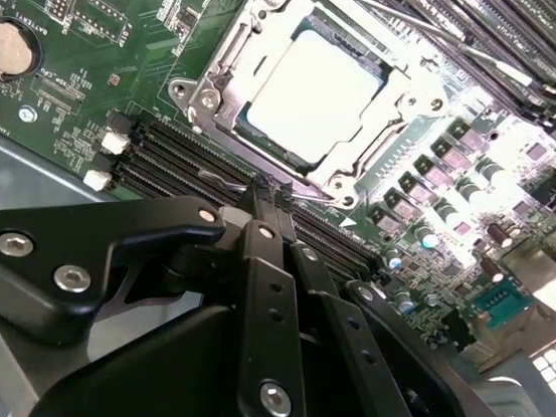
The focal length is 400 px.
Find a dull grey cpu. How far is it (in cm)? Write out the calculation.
Location: (314, 88)
Opposite edges: (284, 146), (346, 54)
Span in pixels = √((346 − 284)² + (146 − 54)²) = 111 px
True span ≈ 4.3 cm
Distance from the camera = focal length × true span ÷ span in pixels = 400 × 4.3 ÷ 111 = 15.5 cm
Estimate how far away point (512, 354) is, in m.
0.205
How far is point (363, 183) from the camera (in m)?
0.189
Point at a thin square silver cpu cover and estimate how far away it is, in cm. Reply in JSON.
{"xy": [233, 63], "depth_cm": 15.7}
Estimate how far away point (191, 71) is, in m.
0.165
